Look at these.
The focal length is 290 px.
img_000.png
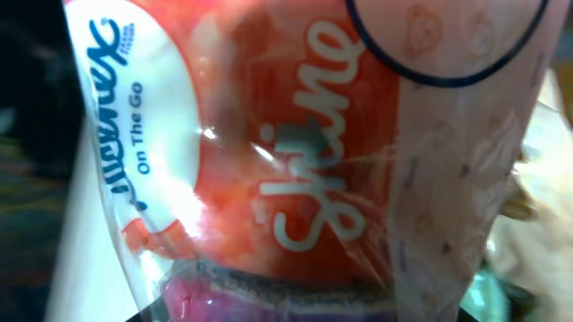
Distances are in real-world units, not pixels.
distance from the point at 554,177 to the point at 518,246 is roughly 6.0 cm
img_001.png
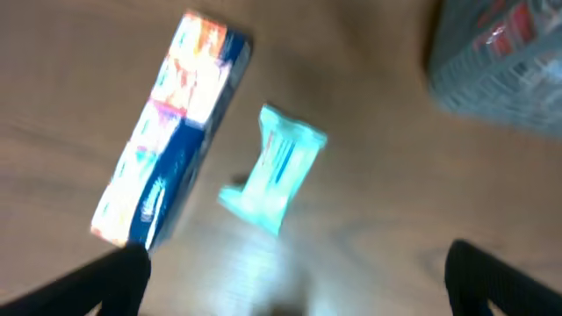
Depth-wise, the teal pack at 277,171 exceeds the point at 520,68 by 14.1 cm.
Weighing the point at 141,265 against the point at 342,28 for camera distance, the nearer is the point at 141,265.
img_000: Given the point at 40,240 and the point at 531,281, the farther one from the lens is the point at 40,240.
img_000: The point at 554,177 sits 22.4 cm from the camera.
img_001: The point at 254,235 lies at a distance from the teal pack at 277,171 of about 9.4 cm.
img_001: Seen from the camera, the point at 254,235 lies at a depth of 36.2 cm.
